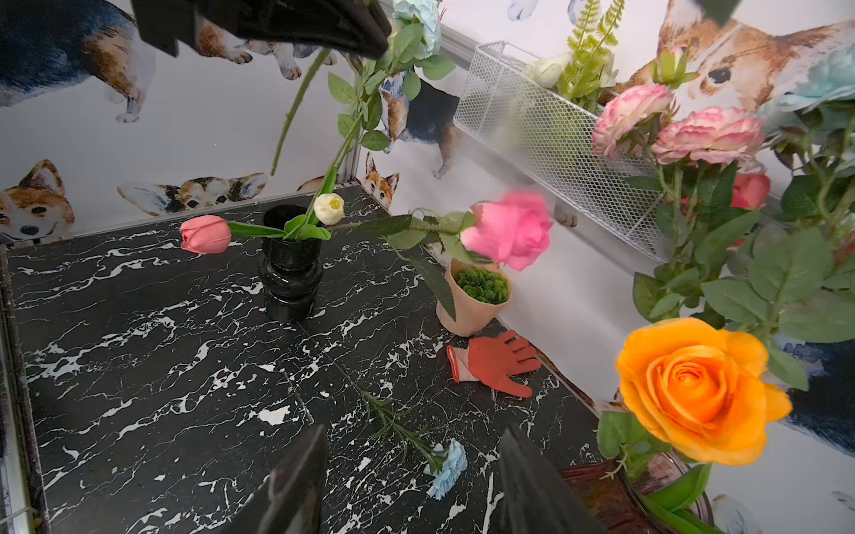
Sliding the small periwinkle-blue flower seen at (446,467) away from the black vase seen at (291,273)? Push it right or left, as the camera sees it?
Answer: right
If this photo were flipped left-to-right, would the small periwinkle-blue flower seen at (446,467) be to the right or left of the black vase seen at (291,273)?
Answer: left
